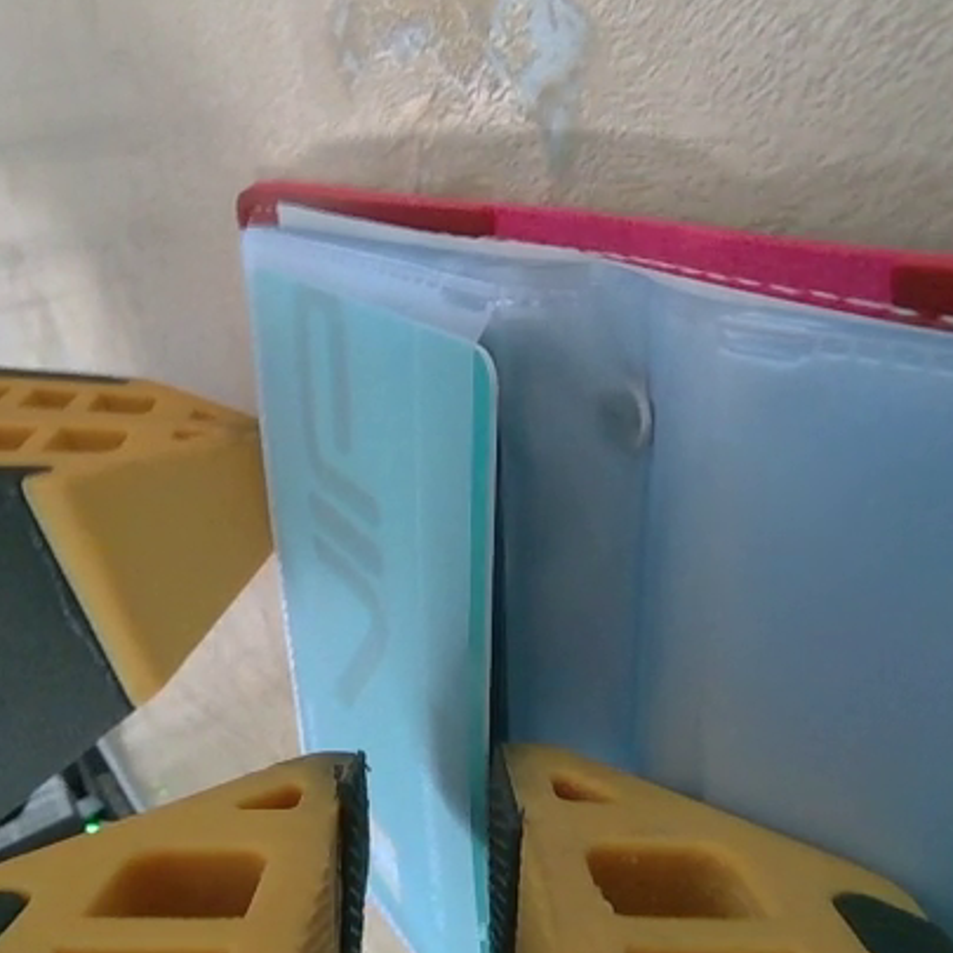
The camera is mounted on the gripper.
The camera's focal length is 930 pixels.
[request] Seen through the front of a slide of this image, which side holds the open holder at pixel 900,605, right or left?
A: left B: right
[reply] B
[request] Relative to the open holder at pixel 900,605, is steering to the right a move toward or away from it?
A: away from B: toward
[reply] B
